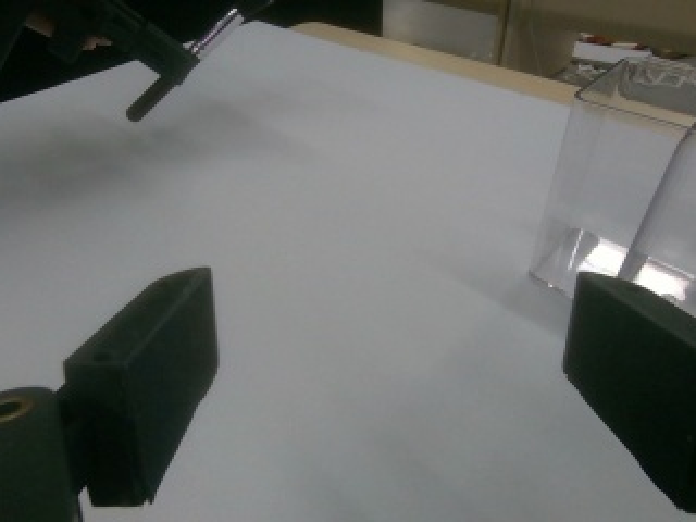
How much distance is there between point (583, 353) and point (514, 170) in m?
0.264

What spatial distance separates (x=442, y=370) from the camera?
21.7 cm

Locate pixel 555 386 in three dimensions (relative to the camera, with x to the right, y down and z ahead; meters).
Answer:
(0.092, 0.056, 0.209)

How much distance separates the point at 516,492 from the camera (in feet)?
0.578

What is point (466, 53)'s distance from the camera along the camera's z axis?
2129 millimetres

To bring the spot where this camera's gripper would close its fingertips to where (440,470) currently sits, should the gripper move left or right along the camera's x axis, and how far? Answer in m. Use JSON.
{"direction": "right", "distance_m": 0.027}

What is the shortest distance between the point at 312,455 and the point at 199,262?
5.53 inches

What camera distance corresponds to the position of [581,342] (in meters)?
0.098

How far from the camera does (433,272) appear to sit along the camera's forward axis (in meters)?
0.265

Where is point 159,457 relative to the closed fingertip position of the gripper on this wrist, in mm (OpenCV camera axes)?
(-37, 21, -41)

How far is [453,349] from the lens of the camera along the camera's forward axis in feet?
0.741

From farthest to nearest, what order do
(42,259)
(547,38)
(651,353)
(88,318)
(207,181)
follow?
(547,38) > (207,181) > (42,259) > (88,318) > (651,353)

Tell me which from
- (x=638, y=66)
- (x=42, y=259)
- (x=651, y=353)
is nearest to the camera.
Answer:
(x=651, y=353)

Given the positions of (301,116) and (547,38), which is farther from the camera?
(547,38)

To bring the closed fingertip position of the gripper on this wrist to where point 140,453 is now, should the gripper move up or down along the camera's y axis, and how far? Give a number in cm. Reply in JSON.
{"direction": "down", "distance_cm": 1.8}

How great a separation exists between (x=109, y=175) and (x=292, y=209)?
0.155 metres

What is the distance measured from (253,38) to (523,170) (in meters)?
0.400

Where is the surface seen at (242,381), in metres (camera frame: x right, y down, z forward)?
(-0.049, 0.056, 0.219)

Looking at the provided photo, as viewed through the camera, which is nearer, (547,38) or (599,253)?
(599,253)

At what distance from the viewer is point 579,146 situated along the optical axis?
0.663ft

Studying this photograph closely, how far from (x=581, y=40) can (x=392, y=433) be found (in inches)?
95.52

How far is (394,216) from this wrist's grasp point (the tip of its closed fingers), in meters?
0.196

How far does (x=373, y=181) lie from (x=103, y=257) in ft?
0.599

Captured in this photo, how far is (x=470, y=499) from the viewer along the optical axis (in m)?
0.175

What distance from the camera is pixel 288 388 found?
215mm

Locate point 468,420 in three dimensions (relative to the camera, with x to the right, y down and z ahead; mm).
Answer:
(51, 68, 199)

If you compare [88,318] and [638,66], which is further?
[88,318]
